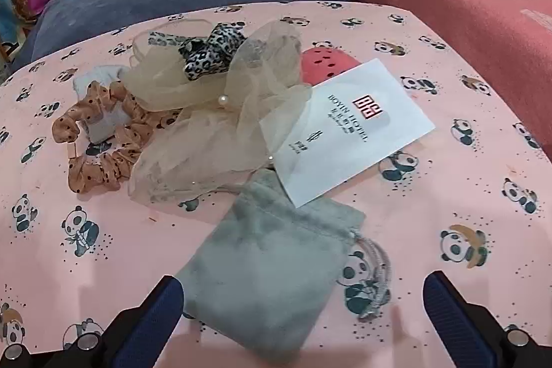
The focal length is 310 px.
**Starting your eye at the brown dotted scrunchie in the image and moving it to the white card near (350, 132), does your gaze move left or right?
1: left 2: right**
2: right

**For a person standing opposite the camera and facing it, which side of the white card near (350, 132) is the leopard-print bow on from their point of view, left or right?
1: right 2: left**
1: right

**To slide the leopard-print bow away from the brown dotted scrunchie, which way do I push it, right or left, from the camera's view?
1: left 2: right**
2: right

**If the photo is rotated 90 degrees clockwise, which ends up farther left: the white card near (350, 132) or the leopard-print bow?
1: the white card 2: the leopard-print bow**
1: the white card

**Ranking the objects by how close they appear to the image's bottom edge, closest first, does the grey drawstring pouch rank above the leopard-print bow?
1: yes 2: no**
1: yes

